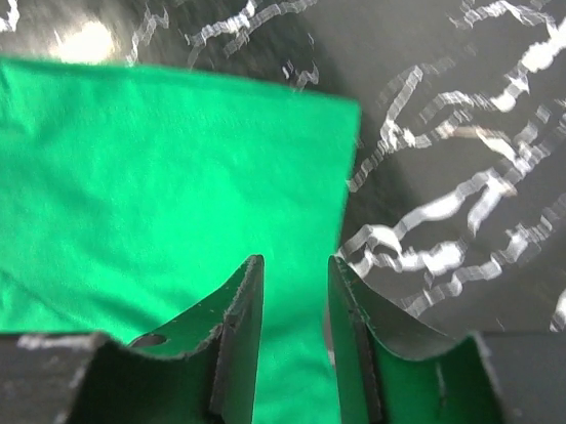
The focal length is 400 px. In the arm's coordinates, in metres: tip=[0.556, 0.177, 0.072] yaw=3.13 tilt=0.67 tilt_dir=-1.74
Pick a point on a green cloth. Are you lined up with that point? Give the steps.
Green cloth: at (127, 183)
Where the gripper would land if lowered straight down: (282, 228)
Gap right in the picture ≈ -0.073 m
Gap up in the picture ≈ 0.025 m
Picture right, in the arm's axes = (cos(yaw), sin(yaw)) = (cos(3.13), sin(3.13)) = (-1.000, 0.012)
Picture up, in the arm's axes = (-sin(yaw), cos(yaw)) = (-0.012, -1.000)
Move = gap right × picture right + gap up × picture up = -0.073 × (-1.000, 0.012) + 0.025 × (-0.012, -1.000) = (0.073, -0.026) m
Goal = tip + move = (0.556, 0.177) + (0.073, -0.026) = (0.629, 0.151) m
Distance to move = √(0.073² + (-0.026)²) = 0.077 m
Lined up (within 0.02 m)? 0.077 ≥ 0.02, so no
